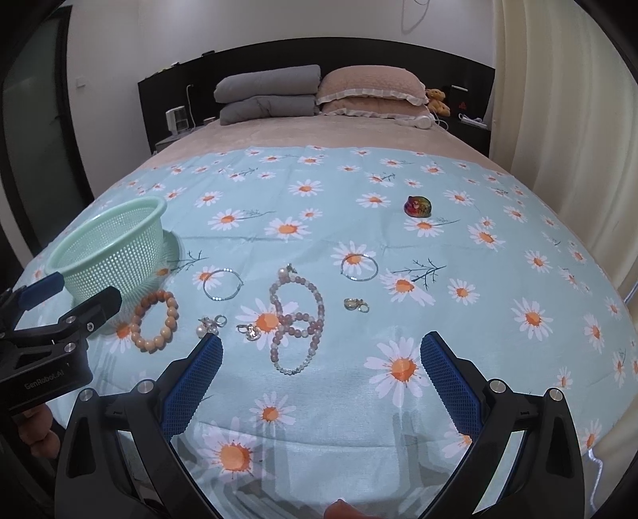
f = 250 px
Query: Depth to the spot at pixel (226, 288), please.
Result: Approx. 25.8 cm.
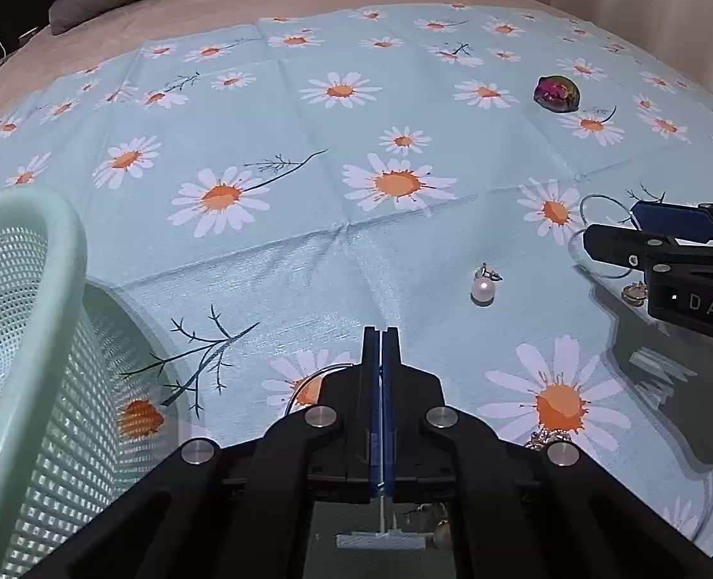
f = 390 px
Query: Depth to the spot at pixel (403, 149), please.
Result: Approx. 24.3 cm.
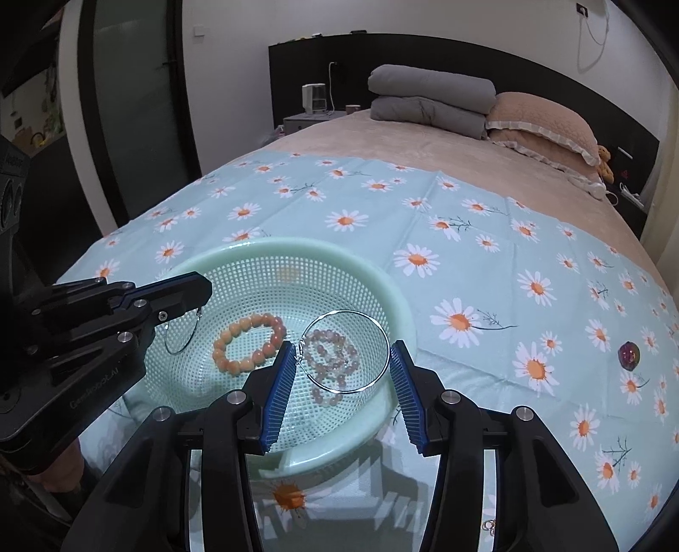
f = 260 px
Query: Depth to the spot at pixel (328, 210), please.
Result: Approx. 40.5 cm.
